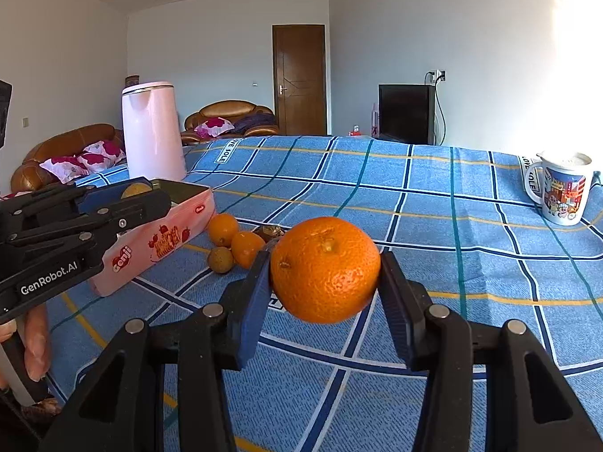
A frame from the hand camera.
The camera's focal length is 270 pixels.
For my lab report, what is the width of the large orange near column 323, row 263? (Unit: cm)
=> around 4.3 centimetres
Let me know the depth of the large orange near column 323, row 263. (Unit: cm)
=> around 9.7 centimetres
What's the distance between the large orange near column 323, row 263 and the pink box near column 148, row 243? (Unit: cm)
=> around 24.1 centimetres
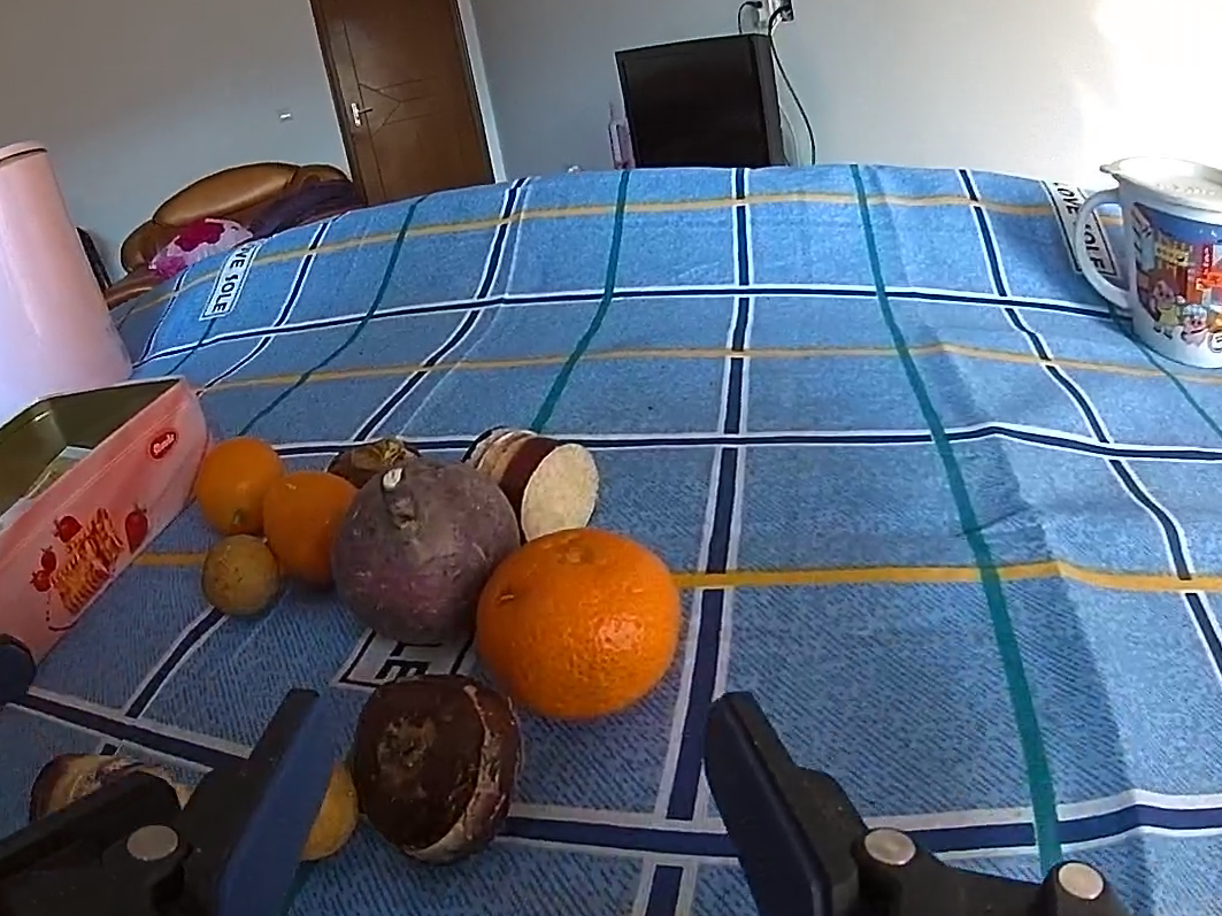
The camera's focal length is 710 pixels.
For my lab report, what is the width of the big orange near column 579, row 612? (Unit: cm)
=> around 4.5 centimetres
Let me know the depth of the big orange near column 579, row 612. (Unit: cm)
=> around 14.6 centimetres
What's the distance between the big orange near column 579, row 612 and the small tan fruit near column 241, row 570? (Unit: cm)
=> around 11.4 centimetres
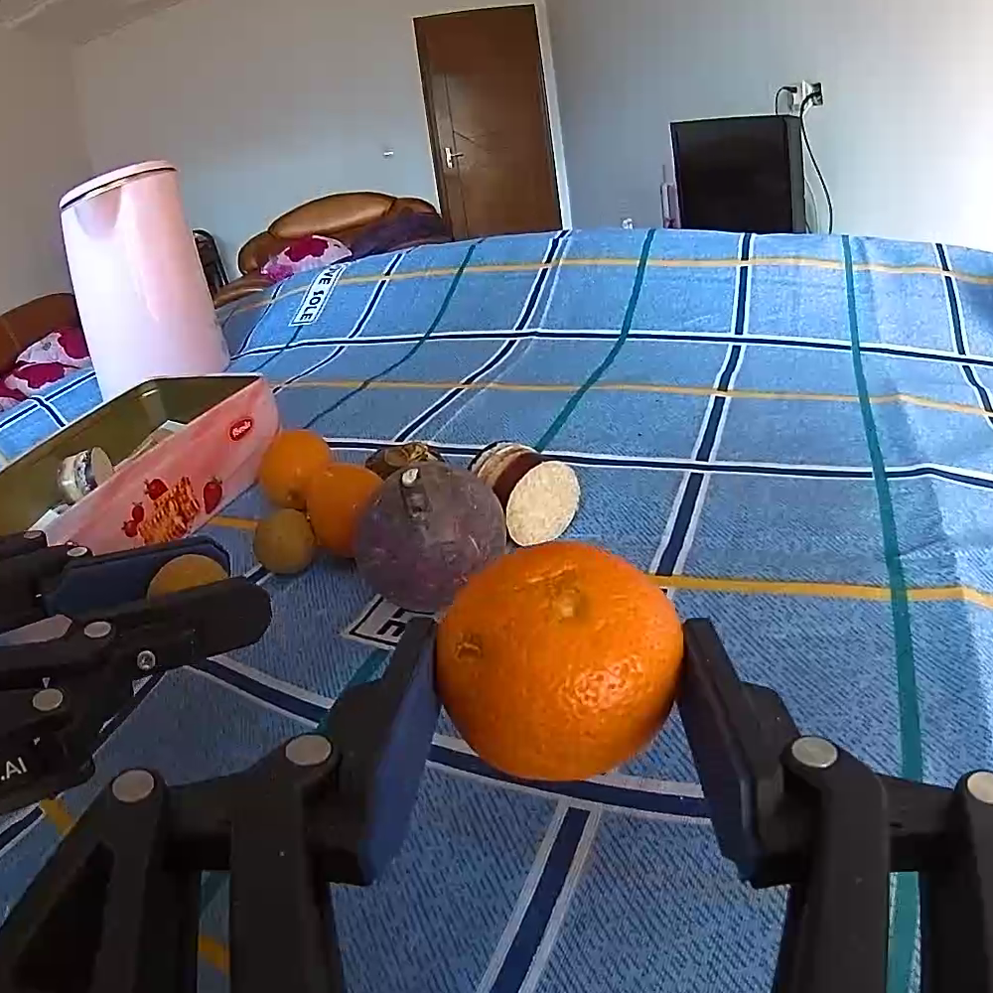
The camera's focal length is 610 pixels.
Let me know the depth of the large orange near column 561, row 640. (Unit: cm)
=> around 9.7 centimetres
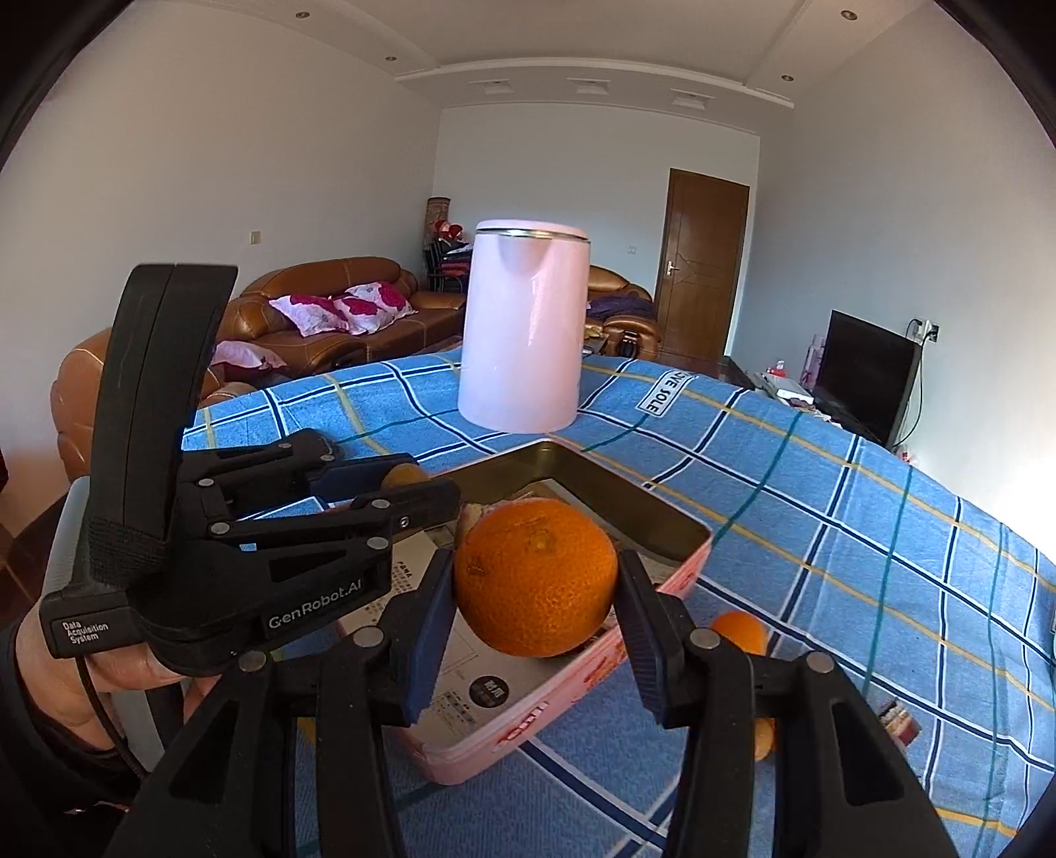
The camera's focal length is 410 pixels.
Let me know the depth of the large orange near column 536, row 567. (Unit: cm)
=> around 9.7 centimetres
